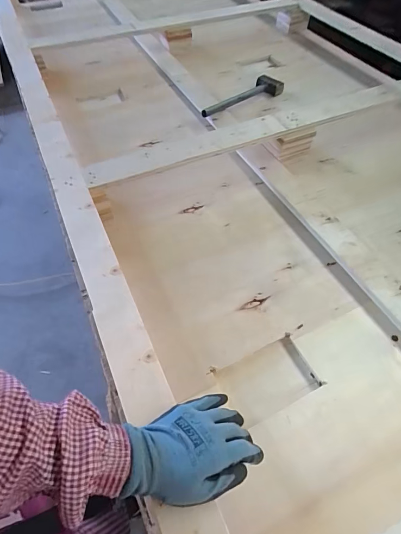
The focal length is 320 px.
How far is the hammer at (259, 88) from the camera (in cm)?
98.3
